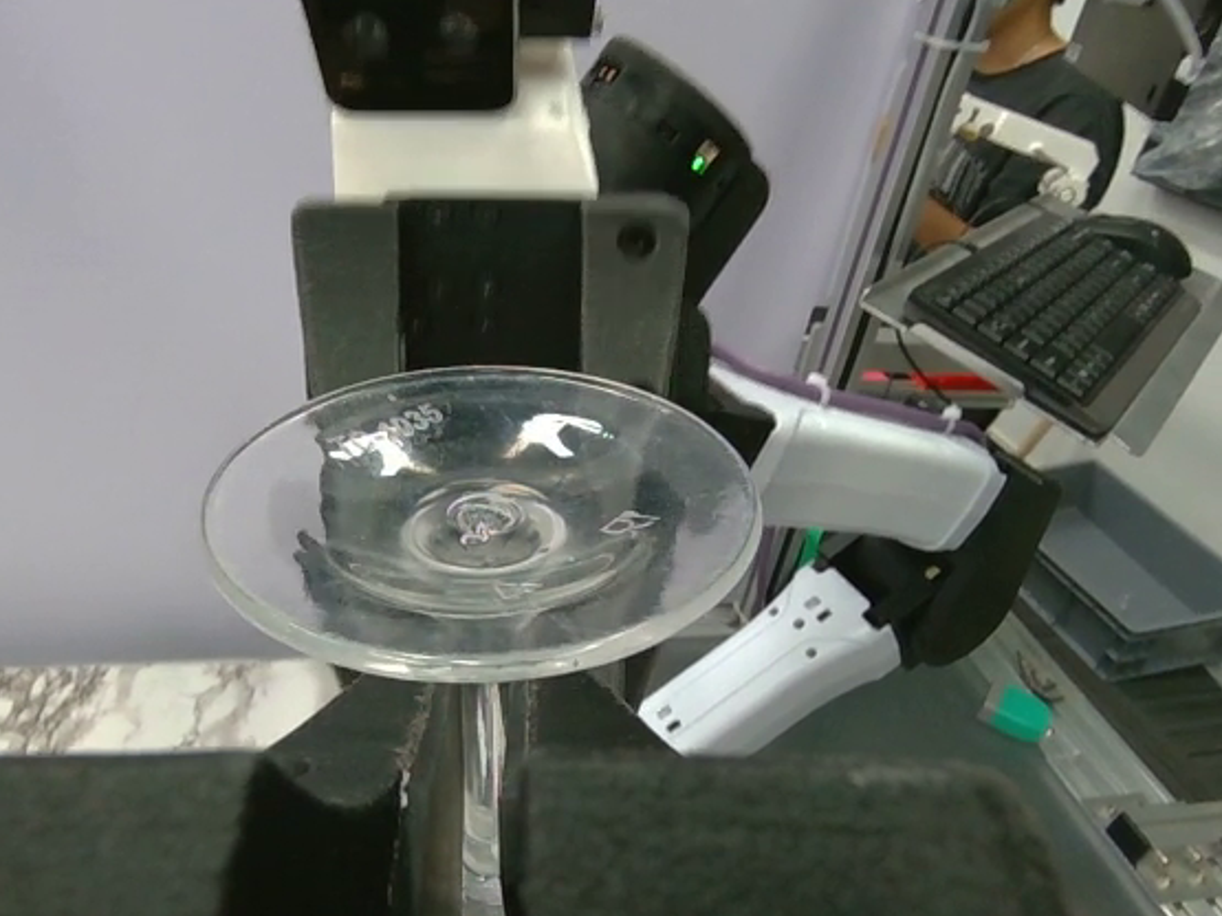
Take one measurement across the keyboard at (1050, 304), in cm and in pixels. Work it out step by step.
Real size ≈ 14.5 cm
Edge pixels: (976, 252), (1149, 373)
Size in pixels = √((1149 - 976)² + (373 - 252)²) = 211 px
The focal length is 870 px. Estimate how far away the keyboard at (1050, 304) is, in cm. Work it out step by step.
Depth = focal length · real size / size in pixels = 870 · 14.5 / 211 = 59.8 cm
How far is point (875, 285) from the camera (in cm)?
59.4
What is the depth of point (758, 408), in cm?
33.6
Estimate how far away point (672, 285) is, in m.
0.173
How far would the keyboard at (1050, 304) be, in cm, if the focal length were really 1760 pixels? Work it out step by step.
Depth = focal length · real size / size in pixels = 1760 · 14.5 / 211 = 120.9 cm
